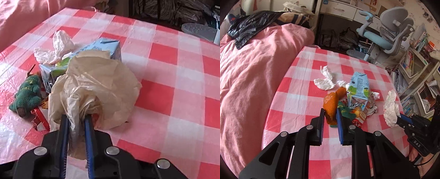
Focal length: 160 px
The distance from pixel <117, 24> to the crumpled plastic bag at pixel <98, 88> is 11.3 in.
The range from the camera to the checked worktop at pixel <182, 88> is 9.5 in.
Seen from the camera, the crumpled plastic bag at pixel <98, 88> lies at a depth of 4.8 in.
